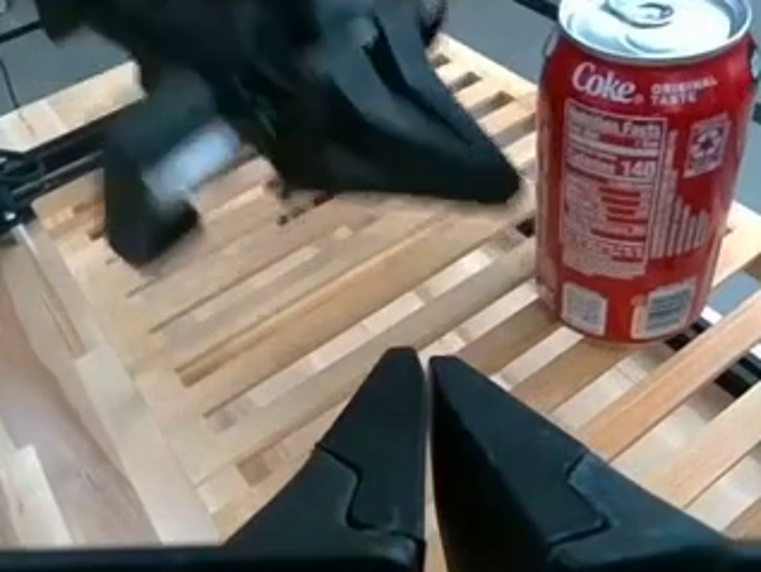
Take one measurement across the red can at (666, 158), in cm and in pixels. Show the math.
True size ≈ 6.4 cm
Edges: (539, 133), (739, 173)
Apparent size = √((739 − 539)² + (173 − 133)²) = 204 px
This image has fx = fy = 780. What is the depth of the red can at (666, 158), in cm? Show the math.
Depth = focal length × true size / apparent size = 780 × 6.4 / 204 = 24.5 cm
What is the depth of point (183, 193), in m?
0.234
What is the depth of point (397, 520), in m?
0.062
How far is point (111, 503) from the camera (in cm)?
46.4
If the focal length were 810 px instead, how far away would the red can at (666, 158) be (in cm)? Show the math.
Depth = focal length × true size / apparent size = 810 × 6.4 / 204 = 25.4 cm
